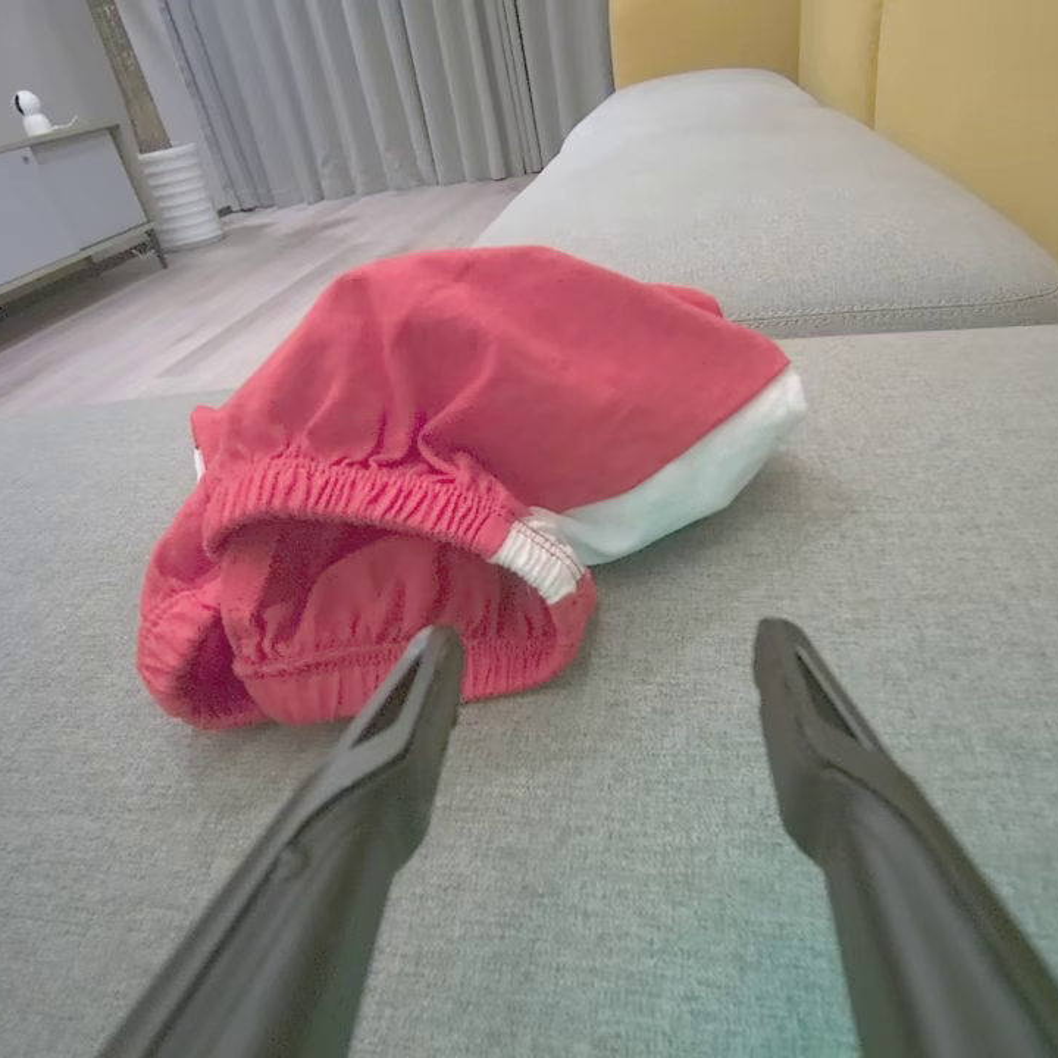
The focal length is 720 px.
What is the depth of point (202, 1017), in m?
0.056
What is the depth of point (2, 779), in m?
0.187
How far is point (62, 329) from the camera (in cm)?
216.9
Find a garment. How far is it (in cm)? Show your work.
Pixel: (488, 387)
Edge pixels: (196, 723), (635, 281)
Span in the image = √((635 - 196)² + (723 - 281)²) = 623 px
Actual span ≈ 16.1 cm
Distance = focal length · actual span / span in the image = 720 · 16.1 / 623 = 18.6 cm
